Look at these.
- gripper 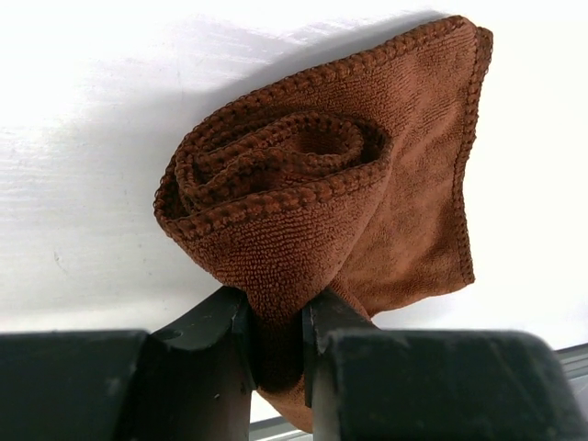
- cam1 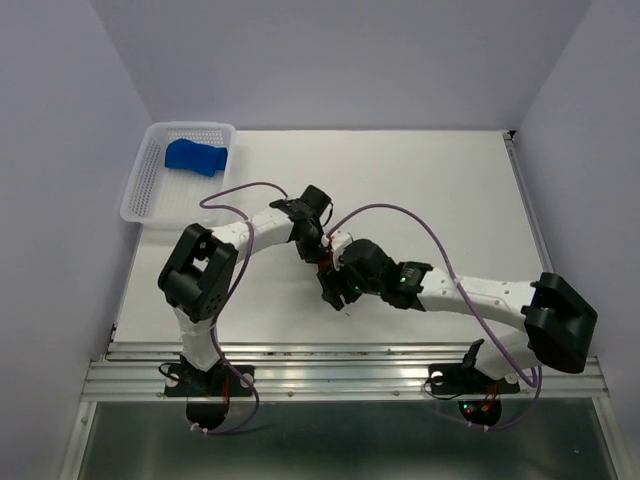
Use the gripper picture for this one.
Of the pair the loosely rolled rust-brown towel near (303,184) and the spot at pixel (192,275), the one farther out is the spot at pixel (192,275).
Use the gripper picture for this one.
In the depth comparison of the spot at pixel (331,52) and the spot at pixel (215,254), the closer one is the spot at pixel (215,254).
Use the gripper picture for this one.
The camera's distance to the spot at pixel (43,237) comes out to 133 millimetres.
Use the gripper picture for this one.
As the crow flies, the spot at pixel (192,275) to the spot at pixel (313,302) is 92 millimetres.
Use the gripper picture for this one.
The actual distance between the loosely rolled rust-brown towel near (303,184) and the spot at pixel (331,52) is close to 56 millimetres.
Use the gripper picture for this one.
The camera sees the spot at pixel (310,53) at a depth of 119 millimetres.
